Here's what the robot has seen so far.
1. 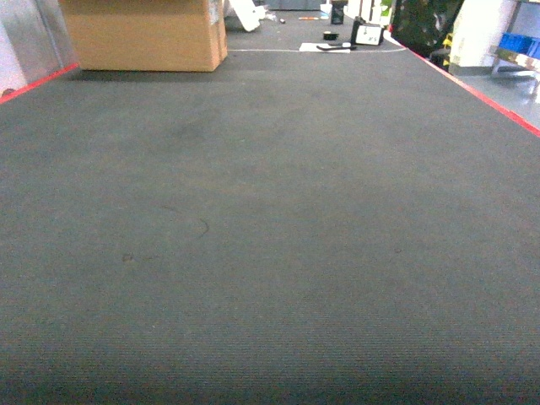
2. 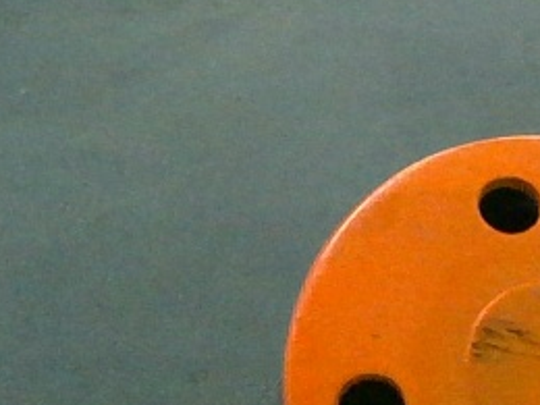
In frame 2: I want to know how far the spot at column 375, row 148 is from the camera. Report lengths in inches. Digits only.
24.2
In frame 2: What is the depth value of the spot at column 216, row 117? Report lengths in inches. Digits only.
26.2
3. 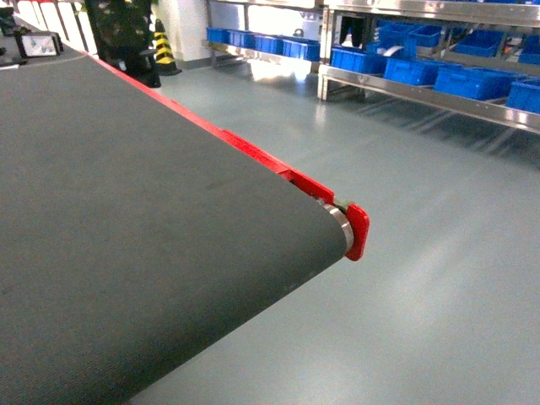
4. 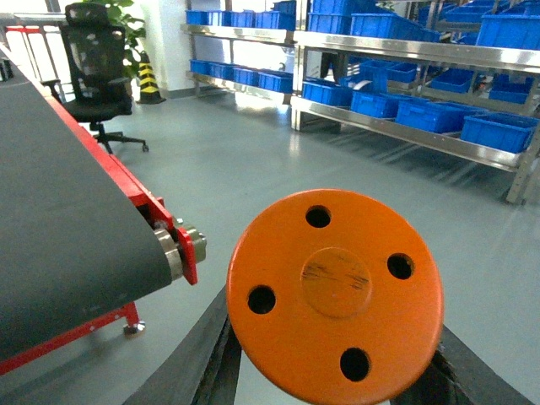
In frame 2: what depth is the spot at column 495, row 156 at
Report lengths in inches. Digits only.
2.8
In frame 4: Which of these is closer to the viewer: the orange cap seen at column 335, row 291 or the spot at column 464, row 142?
orange cap seen at column 335, row 291
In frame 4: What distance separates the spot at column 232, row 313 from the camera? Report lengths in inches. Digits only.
2.7
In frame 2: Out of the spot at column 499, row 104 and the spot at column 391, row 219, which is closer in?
spot at column 391, row 219
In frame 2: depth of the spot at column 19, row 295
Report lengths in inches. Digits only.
18.9
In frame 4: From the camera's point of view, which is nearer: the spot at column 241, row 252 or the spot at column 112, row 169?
spot at column 241, row 252
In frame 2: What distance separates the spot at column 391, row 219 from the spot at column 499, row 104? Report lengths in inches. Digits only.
25.0
